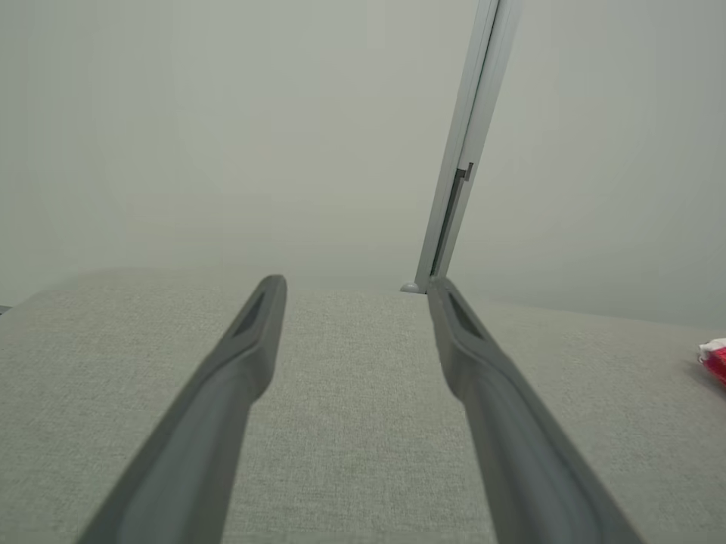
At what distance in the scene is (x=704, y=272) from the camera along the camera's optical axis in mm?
790

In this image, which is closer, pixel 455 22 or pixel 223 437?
pixel 223 437

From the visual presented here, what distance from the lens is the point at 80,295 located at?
41.0 cm

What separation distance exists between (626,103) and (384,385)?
0.686 m

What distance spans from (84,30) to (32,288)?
1.874ft

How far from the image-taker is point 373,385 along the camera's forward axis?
1.030ft

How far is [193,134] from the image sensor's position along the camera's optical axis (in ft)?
2.218

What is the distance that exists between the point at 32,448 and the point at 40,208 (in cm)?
72.9

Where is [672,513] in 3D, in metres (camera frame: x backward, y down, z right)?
(-0.240, 0.161, 0.206)

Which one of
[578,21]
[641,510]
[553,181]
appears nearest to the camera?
[641,510]

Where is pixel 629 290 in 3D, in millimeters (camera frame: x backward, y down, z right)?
(-813, 41, 593)

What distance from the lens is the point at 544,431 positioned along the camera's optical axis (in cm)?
6.2

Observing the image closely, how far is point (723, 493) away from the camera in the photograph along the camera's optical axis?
0.836ft

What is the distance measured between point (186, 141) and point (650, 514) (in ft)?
2.580

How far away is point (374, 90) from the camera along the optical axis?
2.085 ft

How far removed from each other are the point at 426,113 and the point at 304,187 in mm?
261

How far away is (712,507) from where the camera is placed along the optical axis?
245 mm

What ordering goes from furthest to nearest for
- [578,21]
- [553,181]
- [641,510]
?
[553,181], [578,21], [641,510]

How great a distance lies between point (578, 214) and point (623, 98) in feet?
0.724

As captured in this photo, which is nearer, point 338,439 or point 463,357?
point 463,357

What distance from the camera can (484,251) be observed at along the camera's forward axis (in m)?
0.779

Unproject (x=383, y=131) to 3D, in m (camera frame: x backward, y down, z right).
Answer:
(-0.667, -0.256, 0.038)

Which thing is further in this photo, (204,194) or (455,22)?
(204,194)
